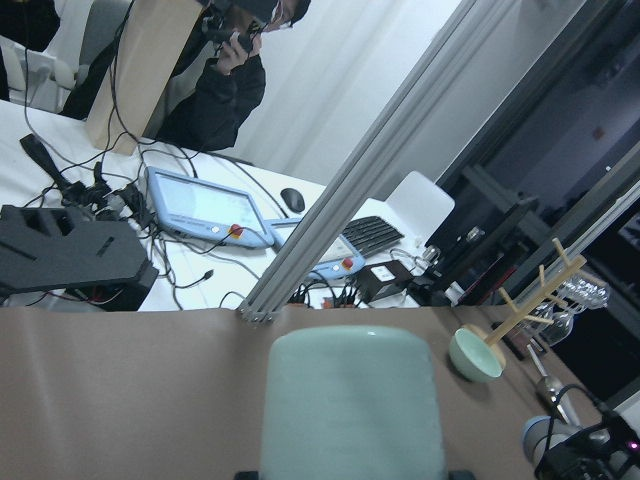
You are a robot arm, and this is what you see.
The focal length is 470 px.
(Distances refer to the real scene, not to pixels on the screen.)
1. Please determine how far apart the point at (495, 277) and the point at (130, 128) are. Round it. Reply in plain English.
The distance from the point at (495, 277) to the point at (130, 128) is 1.08 metres.
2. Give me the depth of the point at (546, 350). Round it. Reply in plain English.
In camera coordinates, the point at (546, 350) has a depth of 1.47 metres.
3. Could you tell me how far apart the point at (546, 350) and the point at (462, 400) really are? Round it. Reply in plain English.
The point at (462, 400) lies at a distance from the point at (546, 350) of about 0.65 metres.
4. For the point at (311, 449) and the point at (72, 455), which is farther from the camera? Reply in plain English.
Between the point at (72, 455) and the point at (311, 449), the one that lies farther from the camera is the point at (72, 455).
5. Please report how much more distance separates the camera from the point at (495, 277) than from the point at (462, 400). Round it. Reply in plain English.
The distance from the camera to the point at (495, 277) exceeds that to the point at (462, 400) by 0.43 metres.
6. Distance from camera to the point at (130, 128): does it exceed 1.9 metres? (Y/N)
N
